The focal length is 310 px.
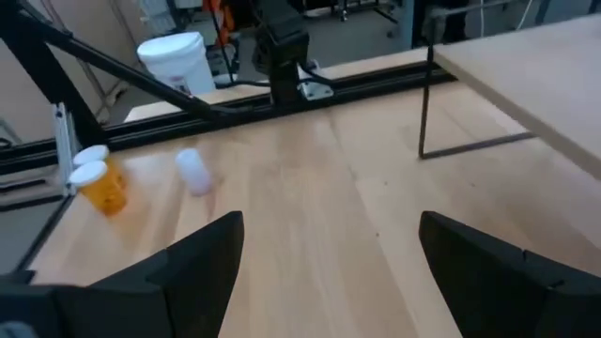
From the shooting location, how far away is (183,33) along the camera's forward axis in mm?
2121

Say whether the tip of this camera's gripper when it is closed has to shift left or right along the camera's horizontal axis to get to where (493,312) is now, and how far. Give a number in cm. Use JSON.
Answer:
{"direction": "right", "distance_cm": 3.5}

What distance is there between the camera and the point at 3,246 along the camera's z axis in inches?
16.28

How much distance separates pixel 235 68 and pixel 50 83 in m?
2.436

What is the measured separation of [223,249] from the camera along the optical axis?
0.086m

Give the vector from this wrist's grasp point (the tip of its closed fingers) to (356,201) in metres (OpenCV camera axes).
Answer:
(0.057, 0.019, 0.262)

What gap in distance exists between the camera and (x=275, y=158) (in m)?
0.465

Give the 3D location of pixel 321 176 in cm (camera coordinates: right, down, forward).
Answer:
(2.8, 0.8, 41.6)

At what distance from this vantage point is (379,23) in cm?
346.7

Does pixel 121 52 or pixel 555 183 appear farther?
pixel 121 52

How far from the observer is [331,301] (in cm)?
27.9

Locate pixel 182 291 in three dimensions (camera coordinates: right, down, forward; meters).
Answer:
(-0.025, 0.026, 0.064)

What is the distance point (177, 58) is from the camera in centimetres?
201.6

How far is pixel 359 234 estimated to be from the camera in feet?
1.089

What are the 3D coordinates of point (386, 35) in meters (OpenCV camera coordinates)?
(0.872, -1.387, 3.098)

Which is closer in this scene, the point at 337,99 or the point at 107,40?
the point at 337,99

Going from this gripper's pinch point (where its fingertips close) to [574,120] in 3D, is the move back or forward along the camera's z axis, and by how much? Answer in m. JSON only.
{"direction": "forward", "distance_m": 0.090}

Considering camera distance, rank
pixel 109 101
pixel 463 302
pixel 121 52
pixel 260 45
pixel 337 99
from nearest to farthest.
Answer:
pixel 463 302, pixel 260 45, pixel 337 99, pixel 109 101, pixel 121 52

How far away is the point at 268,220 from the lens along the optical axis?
370 millimetres

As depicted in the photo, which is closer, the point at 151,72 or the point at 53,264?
the point at 53,264

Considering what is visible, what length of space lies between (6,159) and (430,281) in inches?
29.32

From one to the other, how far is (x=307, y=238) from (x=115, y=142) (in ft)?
1.389

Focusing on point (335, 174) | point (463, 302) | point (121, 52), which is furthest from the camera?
point (121, 52)

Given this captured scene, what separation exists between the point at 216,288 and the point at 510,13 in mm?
3965

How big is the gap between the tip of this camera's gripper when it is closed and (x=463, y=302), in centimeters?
4.7

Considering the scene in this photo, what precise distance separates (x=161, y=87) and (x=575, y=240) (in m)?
0.576

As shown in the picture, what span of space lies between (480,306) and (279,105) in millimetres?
505
